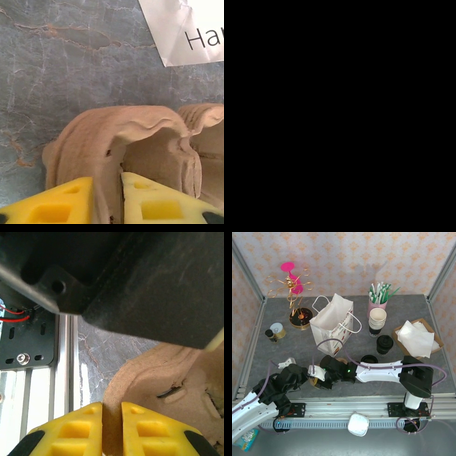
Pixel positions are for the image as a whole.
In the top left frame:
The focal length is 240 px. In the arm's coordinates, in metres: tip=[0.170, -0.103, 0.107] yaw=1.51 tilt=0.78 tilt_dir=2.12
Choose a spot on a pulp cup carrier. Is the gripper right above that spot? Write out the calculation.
Pulp cup carrier: at (157, 140)
Where the gripper would land: (66, 165)
Offset right in the picture ≈ 0.081 m
Offset up in the picture ≈ -0.001 m
Picture right, in the arm's axes = (cos(yaw), sin(yaw)) = (cos(1.51), sin(1.51)) = (0.061, 0.998)
Picture up, in the arm's axes = (-sin(yaw), cos(yaw)) = (-0.998, 0.061)
Move = offset right × picture right + offset up × picture up = 0.081 × (0.061, 0.998) + (-0.001) × (-0.998, 0.061) = (0.006, 0.081) m
Goal = tip + move = (0.170, -0.103) + (0.006, 0.081) = (0.176, -0.022) m
Distance to move = √(0.006² + 0.081²) = 0.081 m
Lined up (within 0.02 m)? 0.081 ≥ 0.02, so no
